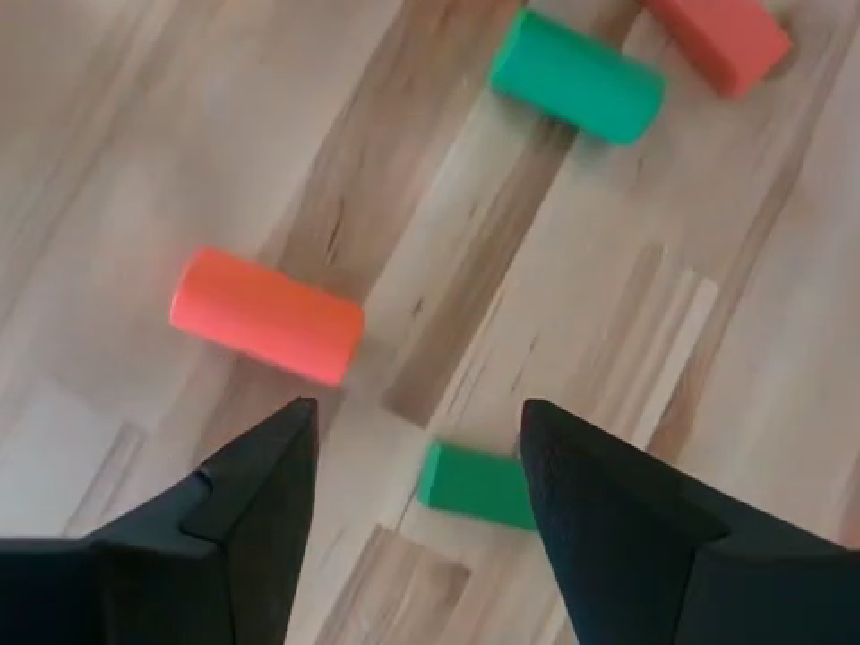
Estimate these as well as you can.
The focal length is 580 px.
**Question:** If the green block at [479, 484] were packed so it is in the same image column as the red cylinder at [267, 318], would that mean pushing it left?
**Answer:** yes

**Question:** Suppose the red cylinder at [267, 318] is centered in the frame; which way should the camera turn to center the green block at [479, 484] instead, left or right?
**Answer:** right

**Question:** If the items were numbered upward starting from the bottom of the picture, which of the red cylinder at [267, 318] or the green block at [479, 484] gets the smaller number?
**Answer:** the green block

